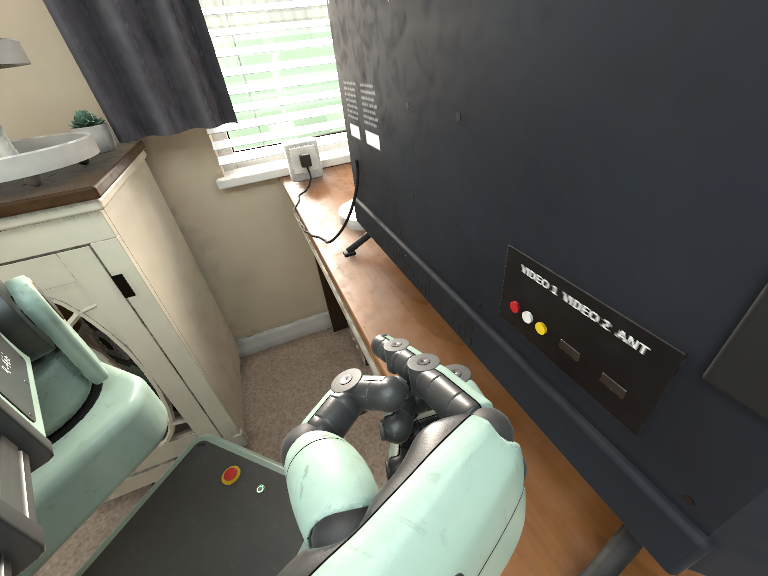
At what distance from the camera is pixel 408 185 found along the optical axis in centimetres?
42.2

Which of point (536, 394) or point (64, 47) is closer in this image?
point (536, 394)

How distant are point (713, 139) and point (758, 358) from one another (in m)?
0.091

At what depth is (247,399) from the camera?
138.9 centimetres

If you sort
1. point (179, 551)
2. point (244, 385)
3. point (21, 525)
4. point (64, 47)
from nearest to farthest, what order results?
point (21, 525) < point (179, 551) < point (64, 47) < point (244, 385)

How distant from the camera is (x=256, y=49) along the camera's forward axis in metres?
1.011

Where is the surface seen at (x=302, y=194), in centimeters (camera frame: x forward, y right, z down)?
(106.1, -25.8, -29.6)

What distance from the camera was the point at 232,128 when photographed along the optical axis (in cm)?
108.3

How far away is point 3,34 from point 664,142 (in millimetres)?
1397

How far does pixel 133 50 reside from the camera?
827 mm

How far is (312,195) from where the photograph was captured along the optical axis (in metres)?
1.044

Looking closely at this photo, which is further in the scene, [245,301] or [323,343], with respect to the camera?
[323,343]

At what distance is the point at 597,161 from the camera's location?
0.599 feet

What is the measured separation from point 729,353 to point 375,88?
0.430 m

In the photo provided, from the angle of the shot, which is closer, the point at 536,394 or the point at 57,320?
the point at 536,394

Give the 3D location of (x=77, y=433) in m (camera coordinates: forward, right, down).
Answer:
(0.413, -0.377, 0.179)

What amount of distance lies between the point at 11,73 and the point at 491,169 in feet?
4.285

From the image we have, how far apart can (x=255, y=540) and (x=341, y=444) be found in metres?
0.857

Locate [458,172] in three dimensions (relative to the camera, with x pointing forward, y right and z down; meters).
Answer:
(0.310, 0.069, -0.107)

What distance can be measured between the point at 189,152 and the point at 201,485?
1.003 metres

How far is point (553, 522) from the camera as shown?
29.7 cm

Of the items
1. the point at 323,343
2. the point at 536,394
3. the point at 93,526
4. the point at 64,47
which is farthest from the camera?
the point at 323,343

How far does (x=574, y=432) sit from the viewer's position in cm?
25.7
